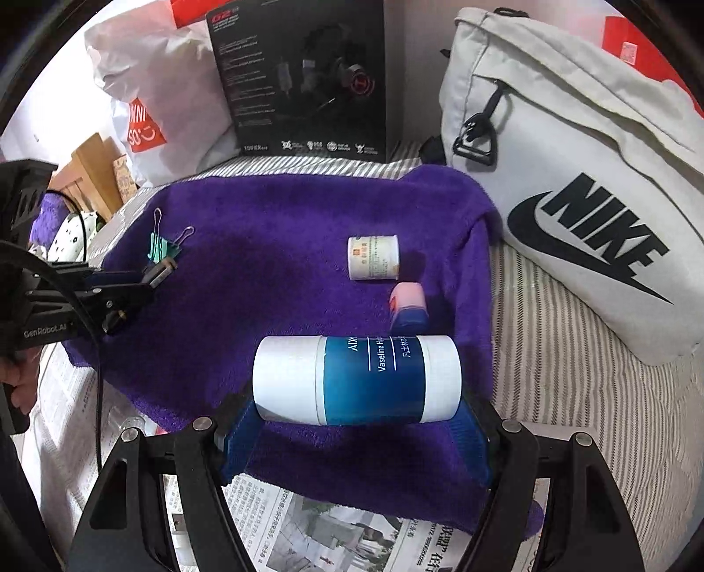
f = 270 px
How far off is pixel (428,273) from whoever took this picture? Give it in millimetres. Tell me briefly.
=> In this image, the depth of pixel (428,273) is roughly 184 millimetres.
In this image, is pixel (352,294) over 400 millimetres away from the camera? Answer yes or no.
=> No
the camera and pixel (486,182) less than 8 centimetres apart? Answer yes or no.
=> No
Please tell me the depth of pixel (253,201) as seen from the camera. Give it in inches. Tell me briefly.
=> Pixel (253,201) is at a depth of 9.1 inches.
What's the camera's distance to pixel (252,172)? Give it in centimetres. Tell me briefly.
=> Relative to the camera, pixel (252,172) sits at a depth of 30.4 centimetres.
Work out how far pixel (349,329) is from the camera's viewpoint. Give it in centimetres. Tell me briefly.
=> The depth of pixel (349,329) is 16.6 centimetres.
